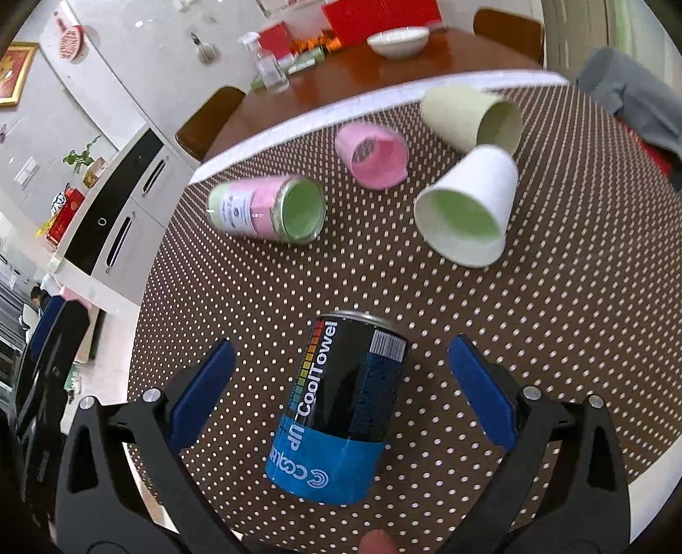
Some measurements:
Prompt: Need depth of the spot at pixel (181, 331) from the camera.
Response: The camera is 28.3 cm from the spot at pixel (181, 331).

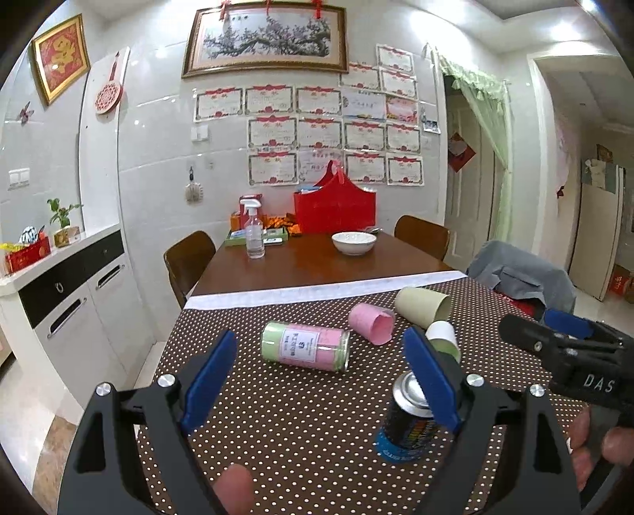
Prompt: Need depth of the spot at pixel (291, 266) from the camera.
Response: The camera is 80.0 cm from the spot at pixel (291, 266).

